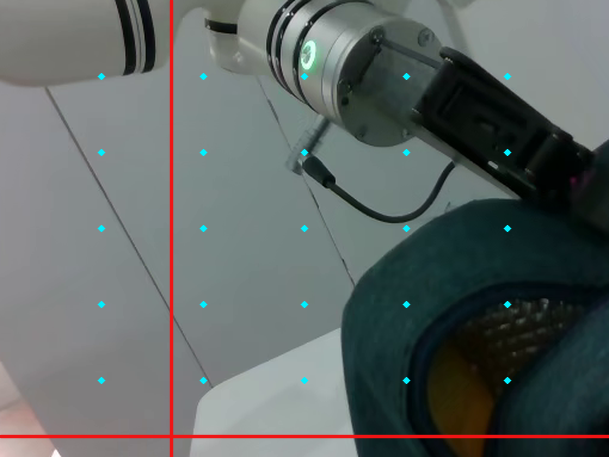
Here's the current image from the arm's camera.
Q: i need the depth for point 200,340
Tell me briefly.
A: About 4.6 ft from the camera.
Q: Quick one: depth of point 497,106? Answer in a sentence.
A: Point 497,106 sits about 0.9 ft away.
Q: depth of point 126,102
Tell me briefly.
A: About 4.2 ft.
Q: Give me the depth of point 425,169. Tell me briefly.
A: Looks like 4.3 ft.
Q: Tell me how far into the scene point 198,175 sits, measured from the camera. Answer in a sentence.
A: I'd say 4.3 ft.
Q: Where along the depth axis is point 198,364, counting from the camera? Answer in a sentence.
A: It's roughly 4.6 ft from the lens.
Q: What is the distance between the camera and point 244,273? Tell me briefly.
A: About 4.5 ft.
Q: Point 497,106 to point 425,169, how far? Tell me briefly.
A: Best guess: 3.4 ft.
